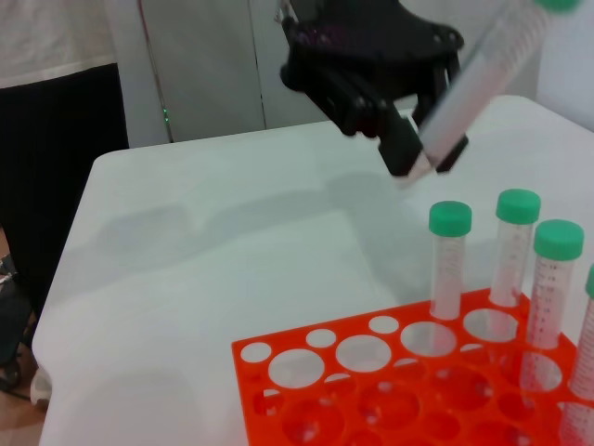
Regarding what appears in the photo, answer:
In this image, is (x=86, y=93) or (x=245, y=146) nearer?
(x=245, y=146)

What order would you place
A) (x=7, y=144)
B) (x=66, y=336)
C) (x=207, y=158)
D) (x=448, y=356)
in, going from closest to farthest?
1. (x=448, y=356)
2. (x=66, y=336)
3. (x=207, y=158)
4. (x=7, y=144)

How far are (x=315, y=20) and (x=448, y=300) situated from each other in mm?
166

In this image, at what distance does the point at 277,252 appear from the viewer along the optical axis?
1.662 feet

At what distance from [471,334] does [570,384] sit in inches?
2.07

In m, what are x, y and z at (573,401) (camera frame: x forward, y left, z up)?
(0.262, -0.124, -0.082)

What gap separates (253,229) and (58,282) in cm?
17.7

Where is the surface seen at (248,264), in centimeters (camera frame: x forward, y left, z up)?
(49.1, 4.8, -3.5)

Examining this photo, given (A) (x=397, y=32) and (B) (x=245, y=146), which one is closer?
(A) (x=397, y=32)

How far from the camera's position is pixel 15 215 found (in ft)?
3.858

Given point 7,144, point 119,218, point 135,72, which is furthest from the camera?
point 135,72

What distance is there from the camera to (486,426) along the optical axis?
0.847 ft

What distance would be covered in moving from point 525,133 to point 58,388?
59.8 centimetres

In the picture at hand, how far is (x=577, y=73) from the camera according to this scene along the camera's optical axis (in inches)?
27.96

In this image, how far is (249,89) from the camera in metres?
1.812

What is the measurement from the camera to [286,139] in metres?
0.745

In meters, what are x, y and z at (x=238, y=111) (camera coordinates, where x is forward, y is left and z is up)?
(1.847, 0.211, 0.370)

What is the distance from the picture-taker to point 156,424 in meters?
0.345

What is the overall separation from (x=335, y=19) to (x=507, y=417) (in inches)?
8.41

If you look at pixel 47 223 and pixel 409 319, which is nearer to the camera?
pixel 409 319

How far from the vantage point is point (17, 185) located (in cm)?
112.8

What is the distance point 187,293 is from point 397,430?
24.9 cm

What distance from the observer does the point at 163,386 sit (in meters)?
0.372
